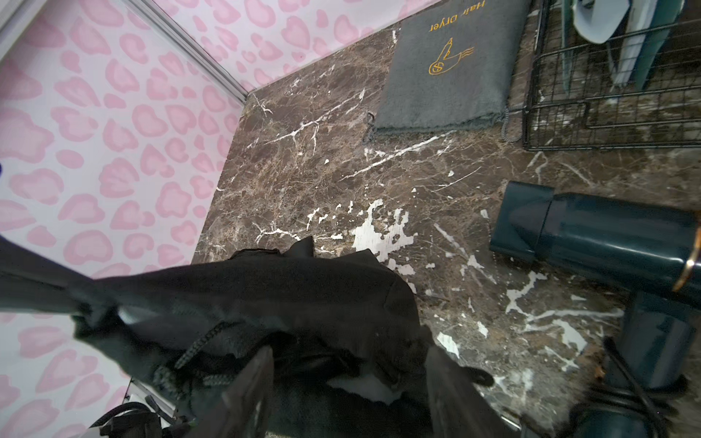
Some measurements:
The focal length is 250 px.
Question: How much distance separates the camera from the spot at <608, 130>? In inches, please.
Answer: 10.2 in

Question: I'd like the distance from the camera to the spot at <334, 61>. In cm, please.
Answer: 56.9 cm

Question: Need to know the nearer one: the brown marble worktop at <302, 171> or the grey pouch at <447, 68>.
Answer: the grey pouch

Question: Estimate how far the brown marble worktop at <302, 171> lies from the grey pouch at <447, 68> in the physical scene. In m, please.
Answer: 0.301 m

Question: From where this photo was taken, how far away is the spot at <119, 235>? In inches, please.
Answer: 21.7 in

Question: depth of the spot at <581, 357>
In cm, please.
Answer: 21.5 cm

